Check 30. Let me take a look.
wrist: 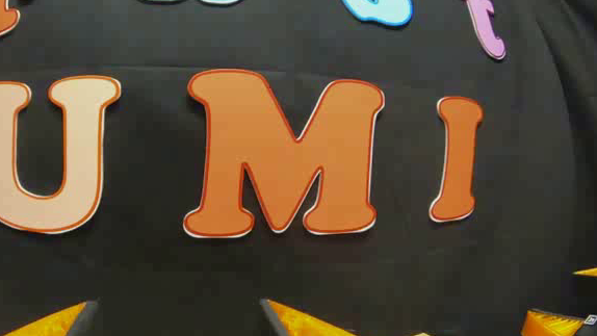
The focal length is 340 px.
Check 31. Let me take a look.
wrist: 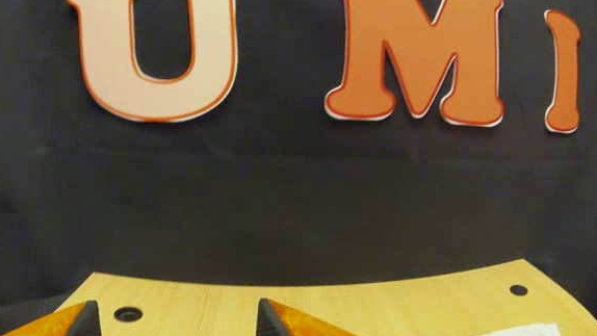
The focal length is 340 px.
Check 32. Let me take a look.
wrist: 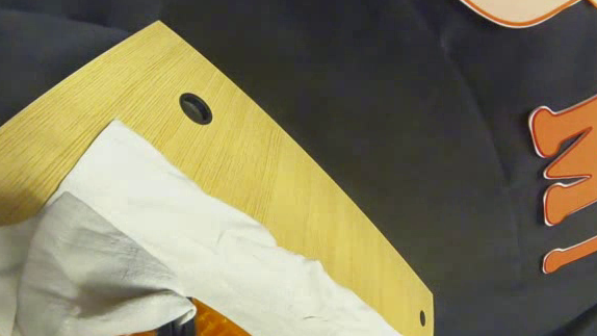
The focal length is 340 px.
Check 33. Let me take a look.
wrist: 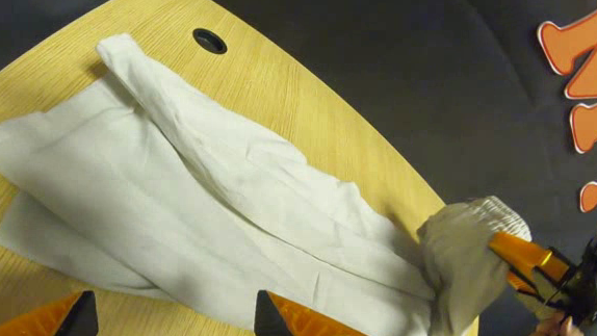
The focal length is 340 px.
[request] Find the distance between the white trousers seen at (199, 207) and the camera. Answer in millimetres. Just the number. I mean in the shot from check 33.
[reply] 225
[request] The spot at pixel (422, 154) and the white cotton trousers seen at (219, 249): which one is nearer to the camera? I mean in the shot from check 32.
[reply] white cotton trousers seen at (219, 249)
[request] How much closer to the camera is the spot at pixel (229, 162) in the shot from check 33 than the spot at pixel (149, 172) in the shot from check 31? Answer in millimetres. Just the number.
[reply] 303
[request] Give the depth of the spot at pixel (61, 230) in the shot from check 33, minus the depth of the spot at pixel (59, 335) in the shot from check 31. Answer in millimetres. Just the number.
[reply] 61
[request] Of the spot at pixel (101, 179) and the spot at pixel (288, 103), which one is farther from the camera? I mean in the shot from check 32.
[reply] spot at pixel (288, 103)
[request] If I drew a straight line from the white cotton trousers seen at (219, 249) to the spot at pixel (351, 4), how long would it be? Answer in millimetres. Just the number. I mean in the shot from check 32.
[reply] 445
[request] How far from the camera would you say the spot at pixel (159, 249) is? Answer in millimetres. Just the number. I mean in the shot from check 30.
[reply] 544
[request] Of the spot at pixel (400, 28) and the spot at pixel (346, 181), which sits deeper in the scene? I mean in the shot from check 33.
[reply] spot at pixel (400, 28)
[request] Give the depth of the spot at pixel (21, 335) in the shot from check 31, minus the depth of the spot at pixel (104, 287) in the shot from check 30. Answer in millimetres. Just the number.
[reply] -432
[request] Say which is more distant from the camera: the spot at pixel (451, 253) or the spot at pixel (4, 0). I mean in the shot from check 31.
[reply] spot at pixel (451, 253)
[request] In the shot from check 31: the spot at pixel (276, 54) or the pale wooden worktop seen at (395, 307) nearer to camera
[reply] spot at pixel (276, 54)
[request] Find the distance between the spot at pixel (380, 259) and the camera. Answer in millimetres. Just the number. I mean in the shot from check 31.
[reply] 695
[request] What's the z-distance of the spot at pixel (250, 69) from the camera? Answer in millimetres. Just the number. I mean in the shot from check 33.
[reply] 410
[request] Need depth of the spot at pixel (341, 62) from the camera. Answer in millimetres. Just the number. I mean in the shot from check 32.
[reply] 546
